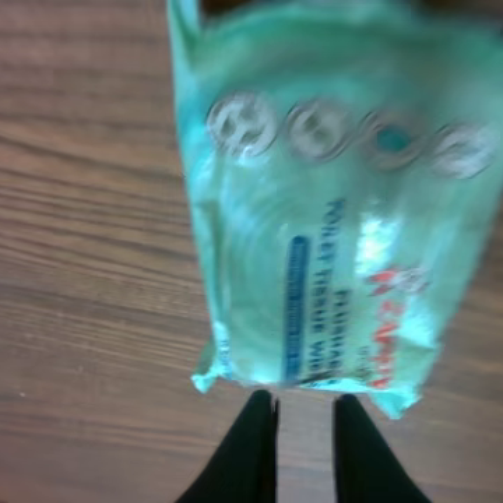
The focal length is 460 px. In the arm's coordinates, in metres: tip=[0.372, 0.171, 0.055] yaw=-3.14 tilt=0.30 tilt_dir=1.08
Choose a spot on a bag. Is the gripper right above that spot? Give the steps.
Bag: at (356, 104)
Where the gripper would land: (332, 322)
Offset right in the image: about 0.002 m
Offset up in the image: about 0.053 m
Image right, in the arm's axes = (cos(yaw), sin(yaw)) = (cos(-3.14), sin(-3.14)) = (-1.000, -0.002)
Image up, in the arm's axes = (-sin(yaw), cos(yaw)) = (0.002, -1.000)
Move = offset right * image right + offset up * image up = 0.002 * (-1.000, -0.002) + 0.053 * (0.002, -1.000) = (-0.002, -0.053) m
New position = tip + move = (0.372, 0.171) + (-0.002, -0.053) = (0.370, 0.118) m
Distance to move = sqrt((-0.002)^2 + (-0.053)^2) = 0.053 m
Lined up (within 0.02 m)? 0.053 >= 0.02, so no
